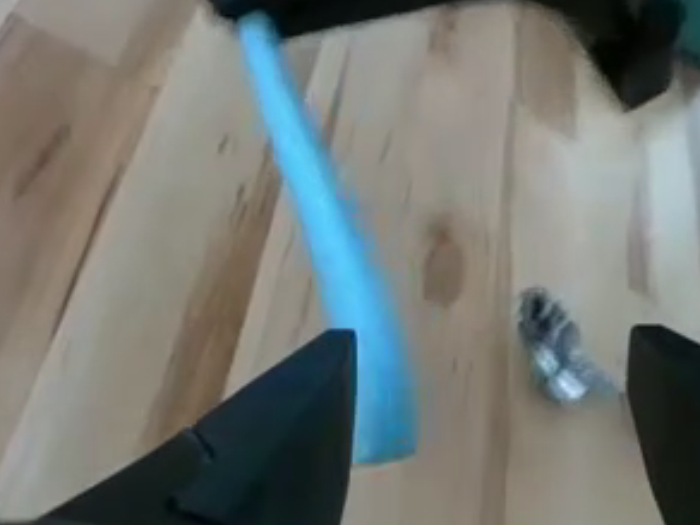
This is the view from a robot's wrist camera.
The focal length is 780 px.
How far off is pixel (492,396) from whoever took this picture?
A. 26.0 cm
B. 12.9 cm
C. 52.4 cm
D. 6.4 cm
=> A. 26.0 cm
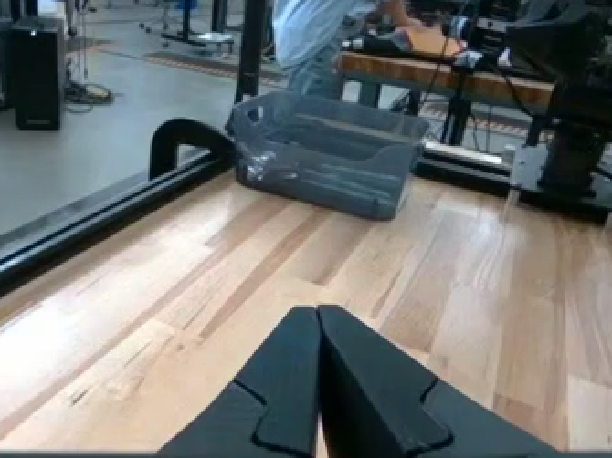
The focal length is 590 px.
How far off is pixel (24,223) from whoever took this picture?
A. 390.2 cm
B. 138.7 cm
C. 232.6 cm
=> C. 232.6 cm
